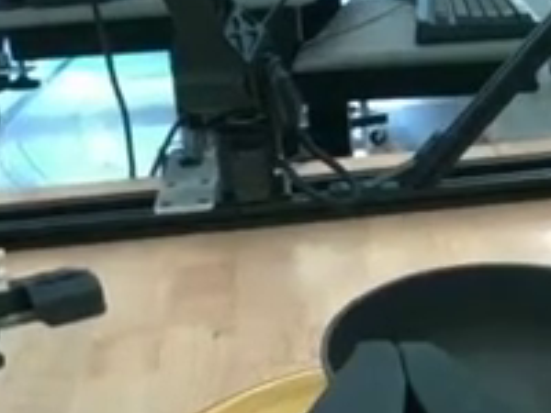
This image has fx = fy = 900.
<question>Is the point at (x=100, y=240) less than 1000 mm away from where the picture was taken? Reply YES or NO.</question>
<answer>YES</answer>
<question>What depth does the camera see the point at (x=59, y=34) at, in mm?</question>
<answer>approx. 1171 mm</answer>
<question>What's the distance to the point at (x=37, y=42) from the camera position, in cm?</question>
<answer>approx. 118.4 cm</answer>
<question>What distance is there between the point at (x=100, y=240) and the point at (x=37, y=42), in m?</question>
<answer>approx. 0.520 m</answer>
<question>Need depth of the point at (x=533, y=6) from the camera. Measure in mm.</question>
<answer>approx. 1211 mm</answer>
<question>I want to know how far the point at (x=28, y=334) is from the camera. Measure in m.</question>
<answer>approx. 0.600 m</answer>
